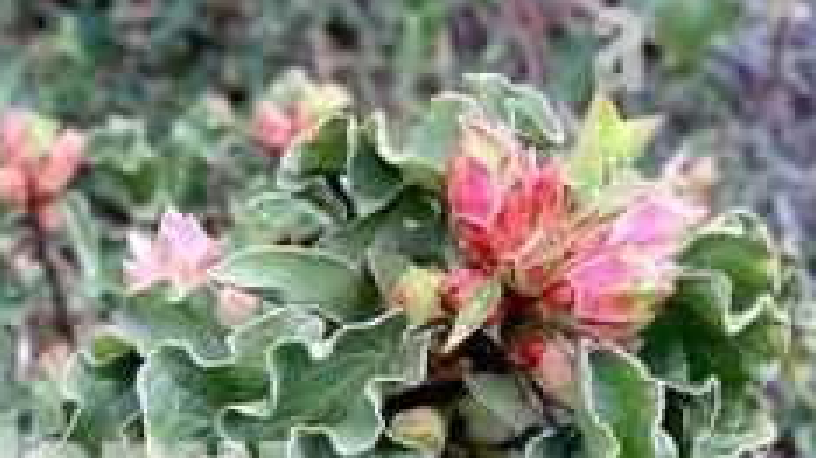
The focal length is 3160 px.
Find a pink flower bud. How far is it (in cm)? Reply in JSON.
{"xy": [506, 208], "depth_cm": 46.8}
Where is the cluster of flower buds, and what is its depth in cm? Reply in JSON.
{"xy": [551, 246], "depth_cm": 46.5}
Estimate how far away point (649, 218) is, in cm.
46.8
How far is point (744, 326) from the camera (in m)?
0.471
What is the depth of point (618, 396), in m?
0.458
